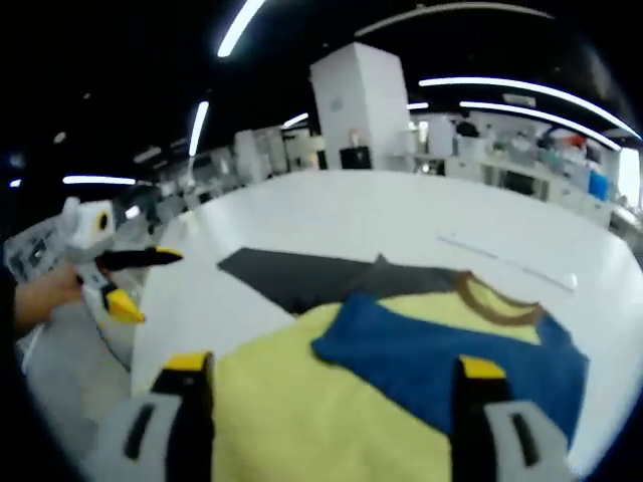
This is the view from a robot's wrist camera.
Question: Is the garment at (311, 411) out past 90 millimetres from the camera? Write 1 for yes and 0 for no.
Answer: 1

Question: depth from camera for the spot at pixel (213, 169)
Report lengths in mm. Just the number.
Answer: 4746

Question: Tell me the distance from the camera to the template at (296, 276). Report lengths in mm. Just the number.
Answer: 327

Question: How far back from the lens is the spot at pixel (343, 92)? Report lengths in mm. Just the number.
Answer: 2192

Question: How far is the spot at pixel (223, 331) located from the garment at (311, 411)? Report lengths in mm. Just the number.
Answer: 161

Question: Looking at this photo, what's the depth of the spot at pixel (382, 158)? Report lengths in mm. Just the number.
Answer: 2508

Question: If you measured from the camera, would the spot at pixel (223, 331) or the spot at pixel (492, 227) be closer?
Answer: spot at pixel (223, 331)

